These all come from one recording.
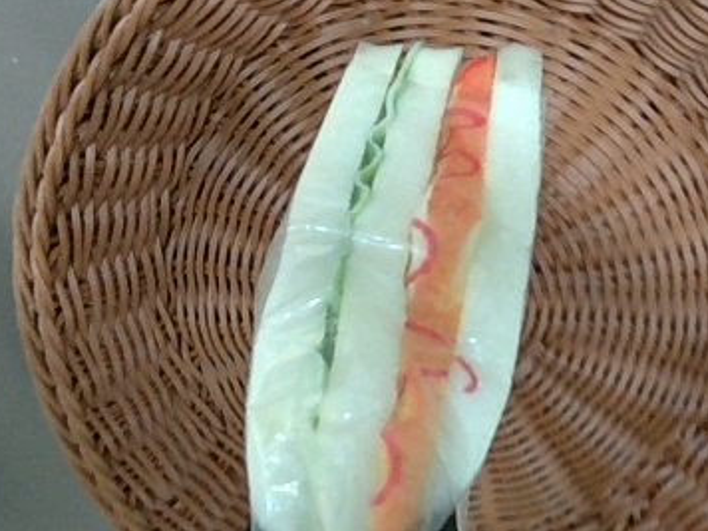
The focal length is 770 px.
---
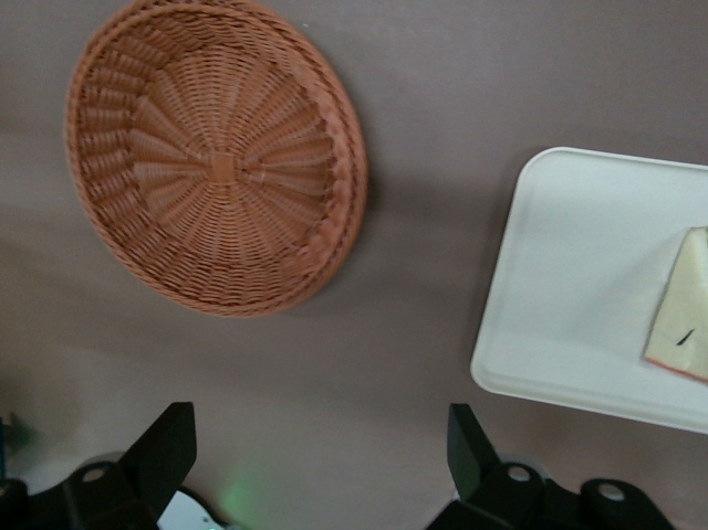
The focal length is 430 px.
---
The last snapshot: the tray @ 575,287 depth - 43 centimeters.
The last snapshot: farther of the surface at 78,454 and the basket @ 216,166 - The surface at 78,454.
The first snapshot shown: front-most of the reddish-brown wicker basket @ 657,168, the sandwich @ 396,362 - The sandwich.
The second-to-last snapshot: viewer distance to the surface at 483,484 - 31 centimeters.
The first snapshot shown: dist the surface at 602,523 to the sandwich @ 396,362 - 20 centimeters.
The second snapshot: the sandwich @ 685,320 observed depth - 41 centimeters.
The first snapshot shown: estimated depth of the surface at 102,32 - 25 centimeters.
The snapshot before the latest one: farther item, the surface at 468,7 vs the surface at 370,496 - The surface at 468,7.
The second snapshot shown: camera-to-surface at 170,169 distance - 44 centimeters.
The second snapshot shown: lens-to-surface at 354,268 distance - 46 centimeters.
